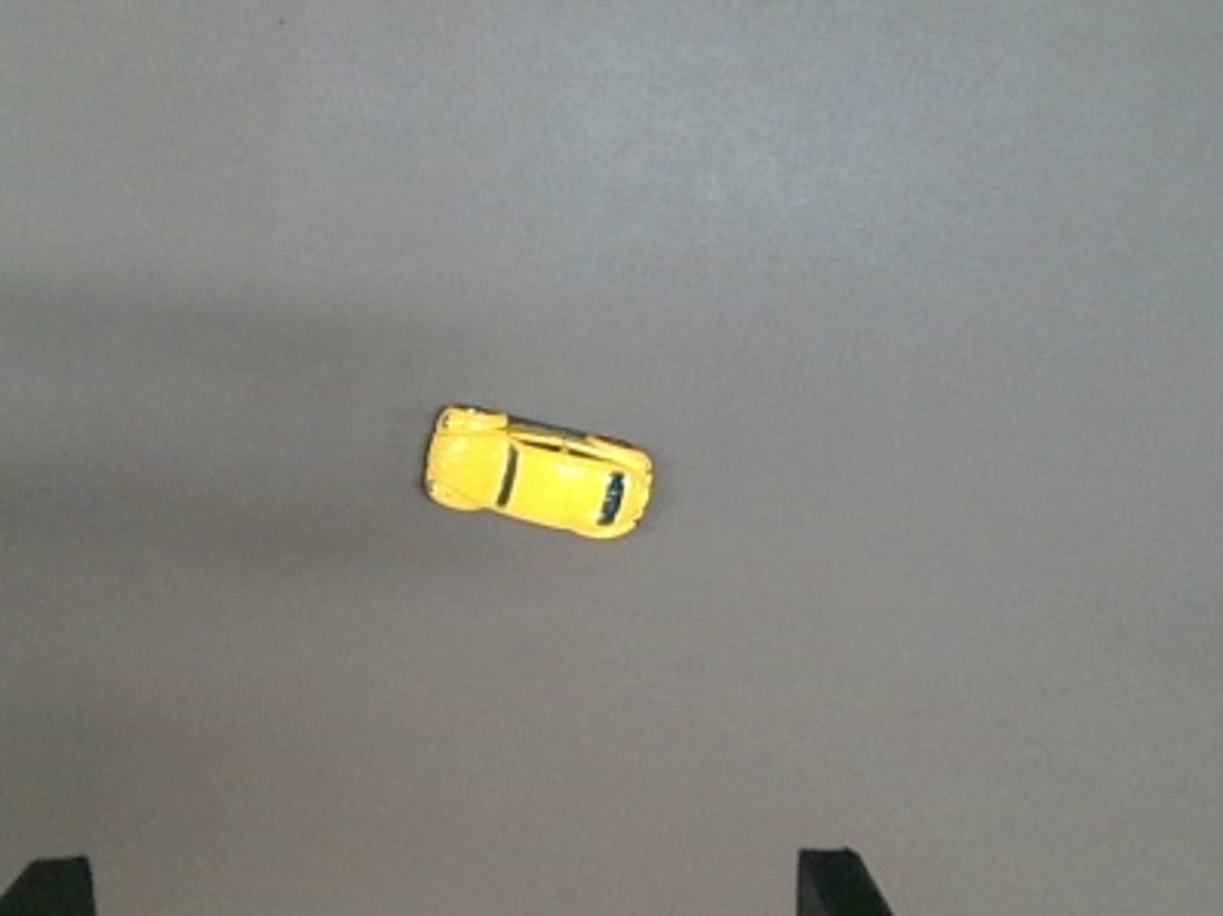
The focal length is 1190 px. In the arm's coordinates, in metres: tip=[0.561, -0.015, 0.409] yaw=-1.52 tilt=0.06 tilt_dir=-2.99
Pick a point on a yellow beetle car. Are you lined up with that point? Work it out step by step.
Yellow beetle car: at (493, 459)
Spot straight below the gripper: (493, 400)
Error right in the picture ≈ 0.000 m
Error up in the picture ≈ -0.024 m
Picture right, in the arm's axes = (cos(yaw), sin(yaw)) = (cos(-1.52), sin(-1.52)) = (0.051, -0.999)
Picture up, in the arm's axes = (-sin(yaw), cos(yaw)) = (0.999, 0.051)
Move = error right · picture right + error up · picture up = 0.000 · (0.051, -0.999) + (-0.024) · (0.999, 0.051) = (-0.024, -0.001) m
New position = tip + move = (0.561, -0.015) + (-0.024, -0.001) = (0.537, -0.016) m
Length of the move = √((-0.024)² + (-0.001)²) = 0.024 m
Lined up (within 0.02 m)? 0.024 ≥ 0.02, so no
